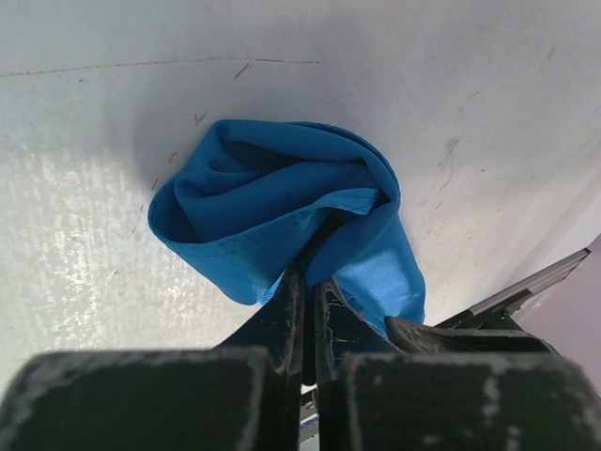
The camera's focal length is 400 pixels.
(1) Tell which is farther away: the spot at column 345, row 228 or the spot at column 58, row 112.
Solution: The spot at column 345, row 228
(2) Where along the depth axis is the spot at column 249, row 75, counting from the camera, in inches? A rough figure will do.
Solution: 5 inches
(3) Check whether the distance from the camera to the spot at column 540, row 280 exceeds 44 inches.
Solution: No
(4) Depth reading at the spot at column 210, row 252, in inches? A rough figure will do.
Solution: 5 inches
